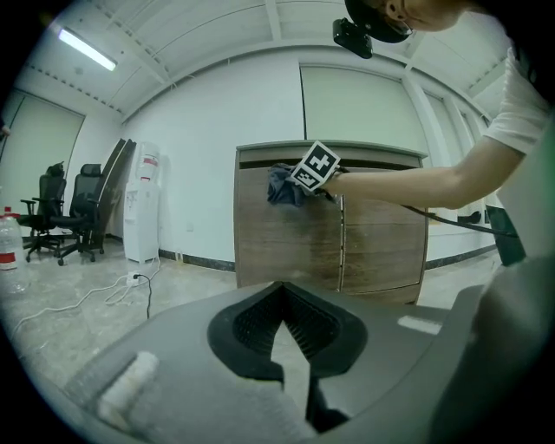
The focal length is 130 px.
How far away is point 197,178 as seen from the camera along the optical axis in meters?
1.11

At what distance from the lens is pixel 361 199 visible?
396 mm

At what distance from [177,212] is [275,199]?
1.25 meters

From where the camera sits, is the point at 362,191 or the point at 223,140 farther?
the point at 223,140

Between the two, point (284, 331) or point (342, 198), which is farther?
point (284, 331)

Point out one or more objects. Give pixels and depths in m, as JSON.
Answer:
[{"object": "locker", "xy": [286, 247], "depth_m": 0.436}, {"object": "cloth", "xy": [282, 185], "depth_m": 0.415}]

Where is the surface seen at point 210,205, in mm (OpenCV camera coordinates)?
(-601, -112, 1086)

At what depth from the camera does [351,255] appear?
400mm

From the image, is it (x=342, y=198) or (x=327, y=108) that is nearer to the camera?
(x=342, y=198)

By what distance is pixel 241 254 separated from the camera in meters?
0.46

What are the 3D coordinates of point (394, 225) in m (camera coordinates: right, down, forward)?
(0.412, 0.026, 0.372)

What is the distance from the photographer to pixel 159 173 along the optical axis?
1180 millimetres

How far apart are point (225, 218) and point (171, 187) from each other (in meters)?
0.79

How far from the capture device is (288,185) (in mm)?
420

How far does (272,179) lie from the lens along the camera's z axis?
415 millimetres

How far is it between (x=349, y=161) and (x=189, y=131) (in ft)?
5.42

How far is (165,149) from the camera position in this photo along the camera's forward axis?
3.950 feet

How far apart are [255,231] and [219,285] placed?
64.1 centimetres
